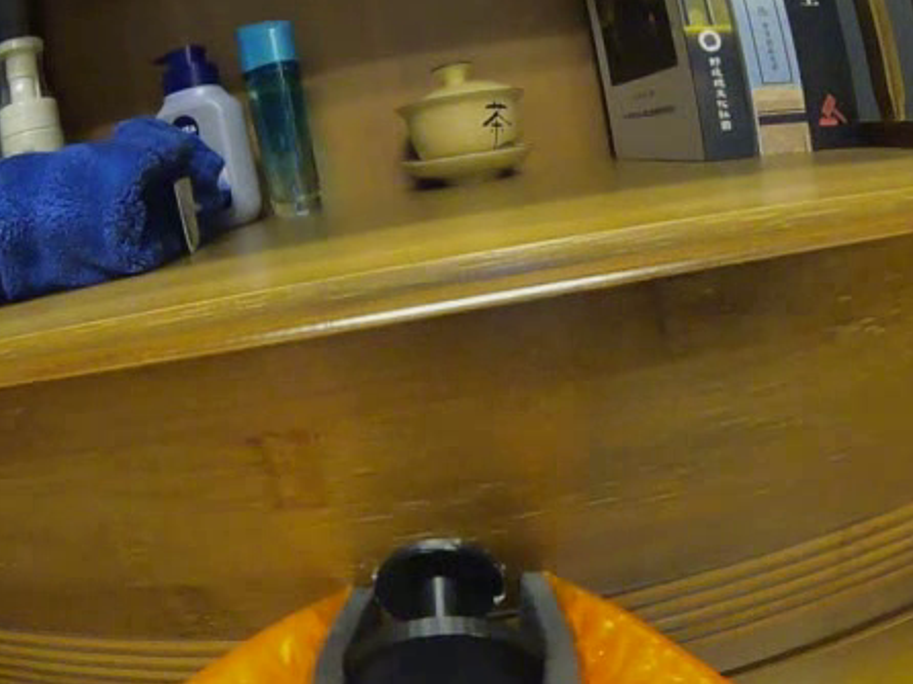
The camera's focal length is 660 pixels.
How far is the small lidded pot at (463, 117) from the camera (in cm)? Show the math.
Actual span: about 7.6 cm
Edges: (403, 129), (521, 115)
Span in the image = sqrt((521 - 403)^2 + (129 - 115)^2) = 119 px
Depth = focal length * actual span / span in the image = 660 * 7.6 / 119 = 42.2 cm
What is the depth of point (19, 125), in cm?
38.3
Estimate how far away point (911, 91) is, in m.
0.252
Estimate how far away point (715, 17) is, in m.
0.292
